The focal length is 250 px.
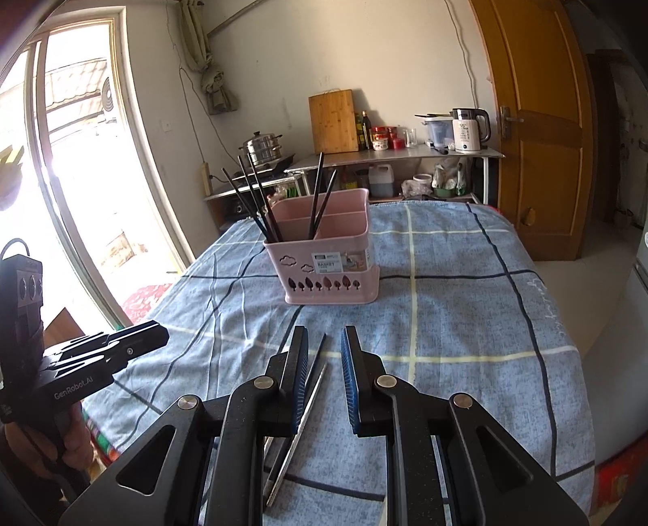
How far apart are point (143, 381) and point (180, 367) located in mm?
83

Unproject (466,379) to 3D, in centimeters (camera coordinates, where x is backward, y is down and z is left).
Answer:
(-21.5, 11.5, -15.3)

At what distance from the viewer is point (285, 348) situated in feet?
1.046

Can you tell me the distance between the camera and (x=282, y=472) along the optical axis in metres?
0.180

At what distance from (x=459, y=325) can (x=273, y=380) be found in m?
0.269

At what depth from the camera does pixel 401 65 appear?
1.120 metres

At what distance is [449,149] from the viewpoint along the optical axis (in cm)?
109.0

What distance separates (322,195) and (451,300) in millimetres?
246

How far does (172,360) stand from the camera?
0.327 metres

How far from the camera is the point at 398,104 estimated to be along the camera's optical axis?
1292 mm

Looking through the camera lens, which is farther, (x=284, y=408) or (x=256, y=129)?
(x=256, y=129)

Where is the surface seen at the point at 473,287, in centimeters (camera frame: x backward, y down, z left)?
(-32.1, 2.3, -22.4)

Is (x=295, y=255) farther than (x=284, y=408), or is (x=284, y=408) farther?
(x=295, y=255)

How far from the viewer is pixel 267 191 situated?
1.549 m

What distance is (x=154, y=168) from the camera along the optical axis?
116.0 cm

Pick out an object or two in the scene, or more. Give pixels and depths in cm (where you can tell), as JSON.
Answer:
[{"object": "big window", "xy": [81, 170]}, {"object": "pink divided utensil basket", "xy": [328, 267], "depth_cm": 34.1}, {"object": "blue checked cloth", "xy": [466, 324], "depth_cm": 27.0}]

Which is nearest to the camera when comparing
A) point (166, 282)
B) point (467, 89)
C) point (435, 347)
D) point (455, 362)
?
point (455, 362)

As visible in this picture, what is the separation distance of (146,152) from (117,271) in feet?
9.416
